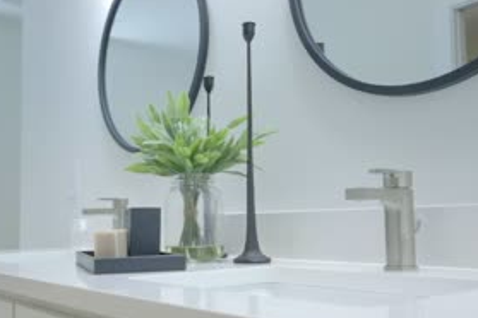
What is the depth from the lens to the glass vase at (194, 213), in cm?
113.1
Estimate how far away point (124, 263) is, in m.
0.896
